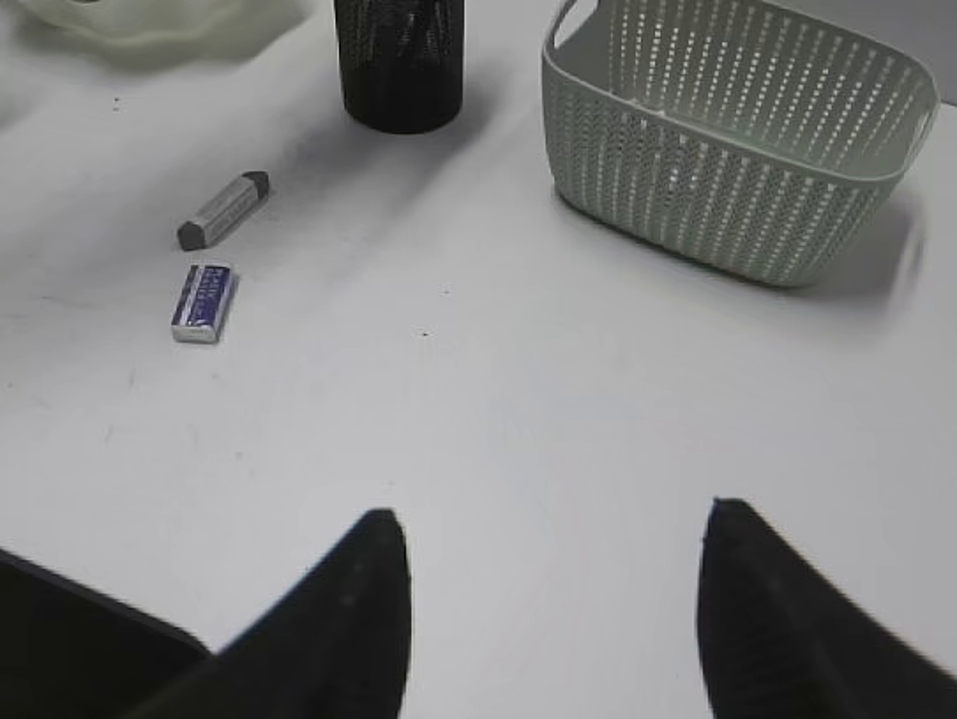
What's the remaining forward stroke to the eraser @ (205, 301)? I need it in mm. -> approx. 319 millimetres
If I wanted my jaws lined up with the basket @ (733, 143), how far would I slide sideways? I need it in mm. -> right by 92 millimetres
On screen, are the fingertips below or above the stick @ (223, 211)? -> below
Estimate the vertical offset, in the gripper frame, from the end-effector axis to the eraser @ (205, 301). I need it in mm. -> down by 65 millimetres
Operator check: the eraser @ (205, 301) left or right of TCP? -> left
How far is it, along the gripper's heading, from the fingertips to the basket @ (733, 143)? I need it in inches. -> approx. 13.3 inches
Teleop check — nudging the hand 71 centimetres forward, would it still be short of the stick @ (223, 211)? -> no
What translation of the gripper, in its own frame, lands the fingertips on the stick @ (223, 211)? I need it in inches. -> left by 6.9 inches; down by 1.3 inches; forward by 14.8 inches
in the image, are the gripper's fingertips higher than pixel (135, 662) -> yes
